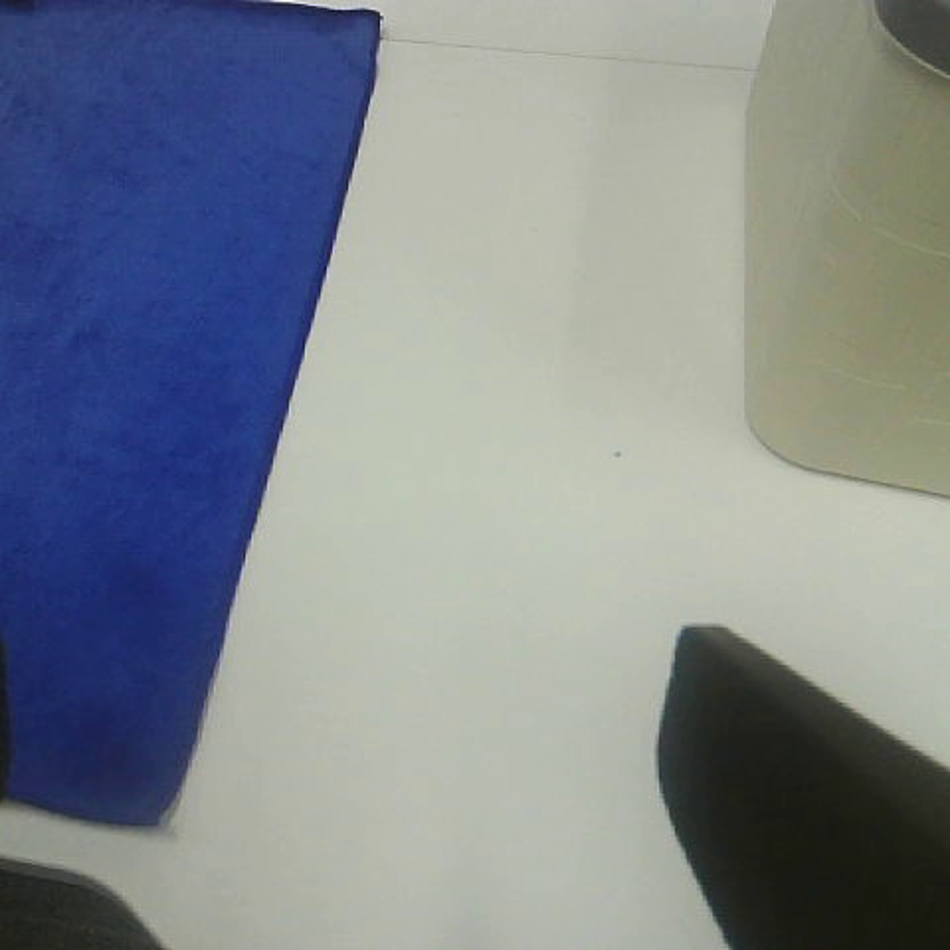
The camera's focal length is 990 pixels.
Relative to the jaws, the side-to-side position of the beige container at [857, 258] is 19.9 centimetres right.
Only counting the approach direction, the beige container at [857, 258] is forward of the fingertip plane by 26.4 centimetres.
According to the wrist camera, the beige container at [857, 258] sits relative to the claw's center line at 0.4 centimetres up.
